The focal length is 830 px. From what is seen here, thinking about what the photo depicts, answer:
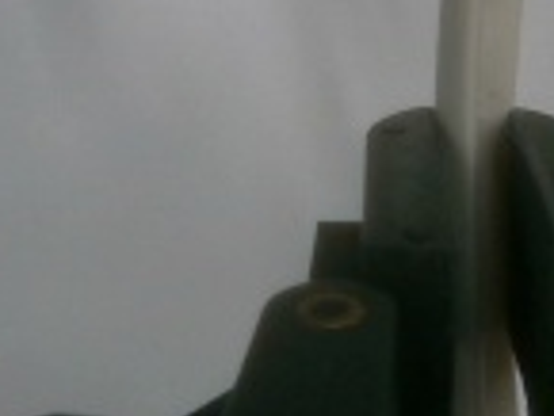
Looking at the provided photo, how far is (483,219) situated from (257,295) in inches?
3.58

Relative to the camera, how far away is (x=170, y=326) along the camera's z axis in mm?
175

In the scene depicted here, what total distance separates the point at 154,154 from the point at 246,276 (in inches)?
1.25

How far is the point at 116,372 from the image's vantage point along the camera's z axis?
0.18m

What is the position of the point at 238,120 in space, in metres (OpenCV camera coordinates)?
(-0.008, -0.018, 0.175)

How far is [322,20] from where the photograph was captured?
0.567 feet

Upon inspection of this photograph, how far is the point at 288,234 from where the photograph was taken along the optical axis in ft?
0.56

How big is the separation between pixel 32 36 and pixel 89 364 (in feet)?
0.23

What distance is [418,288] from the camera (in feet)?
0.24

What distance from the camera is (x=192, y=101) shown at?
17.6cm

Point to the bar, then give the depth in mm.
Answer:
(483, 162), 86 mm

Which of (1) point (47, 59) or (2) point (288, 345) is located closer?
(2) point (288, 345)

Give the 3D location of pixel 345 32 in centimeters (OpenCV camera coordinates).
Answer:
(1.5, -3.7, 17.2)

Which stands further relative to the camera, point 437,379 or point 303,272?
point 303,272

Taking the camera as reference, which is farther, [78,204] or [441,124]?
[78,204]

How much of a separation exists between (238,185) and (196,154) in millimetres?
11

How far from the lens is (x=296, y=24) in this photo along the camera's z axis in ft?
0.57

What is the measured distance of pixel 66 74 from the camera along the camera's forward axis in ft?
0.59
